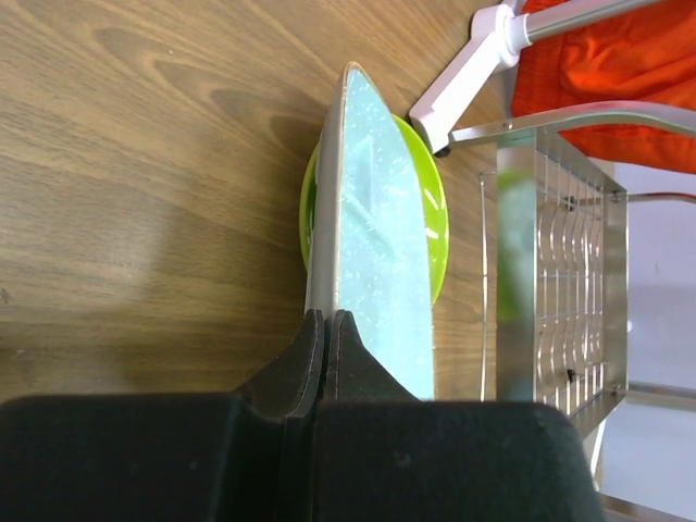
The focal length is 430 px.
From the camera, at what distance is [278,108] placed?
0.766 ft

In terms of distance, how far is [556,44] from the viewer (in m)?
0.396

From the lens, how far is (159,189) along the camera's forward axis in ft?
0.607

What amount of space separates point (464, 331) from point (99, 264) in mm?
311

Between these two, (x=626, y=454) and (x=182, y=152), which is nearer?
(x=182, y=152)

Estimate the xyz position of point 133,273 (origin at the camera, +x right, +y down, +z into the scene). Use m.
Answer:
(-0.091, 0.003, 0.177)

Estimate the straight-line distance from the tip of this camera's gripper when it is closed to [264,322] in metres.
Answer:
0.088

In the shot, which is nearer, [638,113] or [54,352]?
[54,352]

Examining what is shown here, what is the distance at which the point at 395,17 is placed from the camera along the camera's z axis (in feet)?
1.030

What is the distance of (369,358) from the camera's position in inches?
3.87

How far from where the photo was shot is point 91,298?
165 mm

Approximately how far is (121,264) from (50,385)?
2.00 inches

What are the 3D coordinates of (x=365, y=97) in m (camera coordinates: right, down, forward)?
(0.008, -0.084, 0.212)

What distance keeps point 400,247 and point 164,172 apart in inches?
4.88

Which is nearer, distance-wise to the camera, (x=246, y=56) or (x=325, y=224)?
(x=325, y=224)

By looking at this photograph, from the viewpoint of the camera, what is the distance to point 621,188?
1.867ft

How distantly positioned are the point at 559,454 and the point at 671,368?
986mm

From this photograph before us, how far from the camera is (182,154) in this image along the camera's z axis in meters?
0.193

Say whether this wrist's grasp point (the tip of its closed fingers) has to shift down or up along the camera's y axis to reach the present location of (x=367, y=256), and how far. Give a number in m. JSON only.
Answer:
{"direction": "up", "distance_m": 0.024}

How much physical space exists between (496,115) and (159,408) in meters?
0.470

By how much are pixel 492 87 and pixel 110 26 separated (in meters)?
0.367

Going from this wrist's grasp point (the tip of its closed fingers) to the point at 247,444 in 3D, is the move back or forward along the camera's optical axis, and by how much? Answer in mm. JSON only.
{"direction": "back", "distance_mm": 107}

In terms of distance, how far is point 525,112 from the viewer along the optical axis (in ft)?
1.462

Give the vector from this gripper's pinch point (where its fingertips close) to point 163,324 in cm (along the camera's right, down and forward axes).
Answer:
(-7.6, 0.7, 3.7)

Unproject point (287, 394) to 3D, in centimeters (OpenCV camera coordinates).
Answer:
(-1.1, 2.3, 7.7)

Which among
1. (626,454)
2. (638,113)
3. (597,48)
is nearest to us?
(638,113)

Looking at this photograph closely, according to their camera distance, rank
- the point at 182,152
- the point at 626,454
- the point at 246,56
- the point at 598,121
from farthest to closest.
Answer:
the point at 626,454
the point at 598,121
the point at 246,56
the point at 182,152
